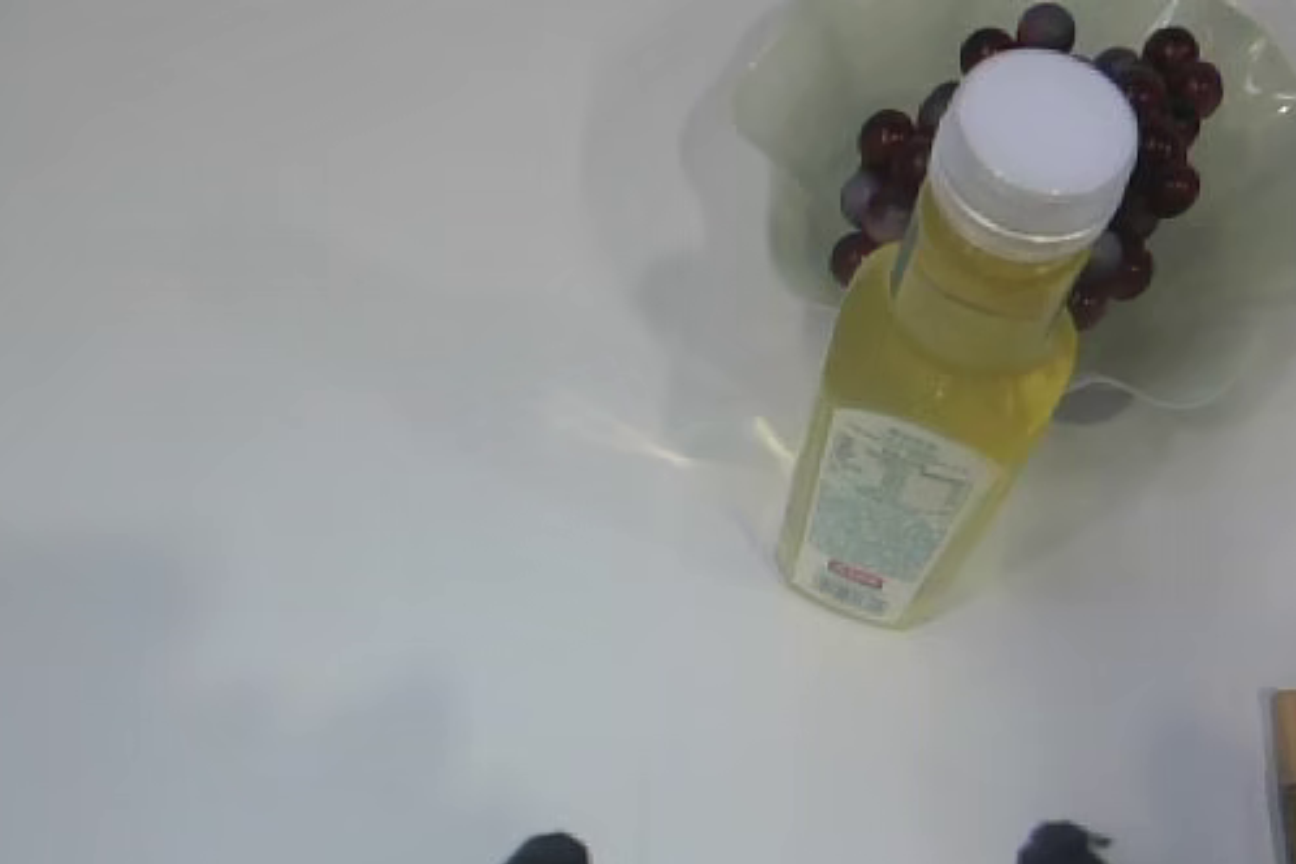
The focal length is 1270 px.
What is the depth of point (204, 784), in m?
0.389
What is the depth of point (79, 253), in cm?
45.7
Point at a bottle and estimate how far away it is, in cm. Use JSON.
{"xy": [953, 350], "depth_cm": 30.2}
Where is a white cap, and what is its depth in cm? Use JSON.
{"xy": [1034, 144], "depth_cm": 25.8}
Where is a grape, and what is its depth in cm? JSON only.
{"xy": [886, 128], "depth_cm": 41.1}
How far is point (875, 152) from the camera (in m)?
0.412
